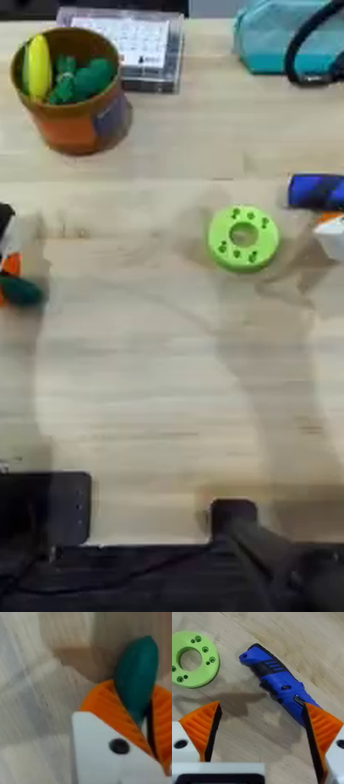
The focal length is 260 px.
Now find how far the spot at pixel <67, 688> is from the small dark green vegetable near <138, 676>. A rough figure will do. 6 centimeters
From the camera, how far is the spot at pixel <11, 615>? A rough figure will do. 16 centimeters
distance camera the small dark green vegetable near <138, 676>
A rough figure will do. 18 centimeters
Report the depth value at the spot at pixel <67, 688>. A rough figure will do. 21 centimeters
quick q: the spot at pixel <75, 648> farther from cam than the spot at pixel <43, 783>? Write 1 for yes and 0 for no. 0
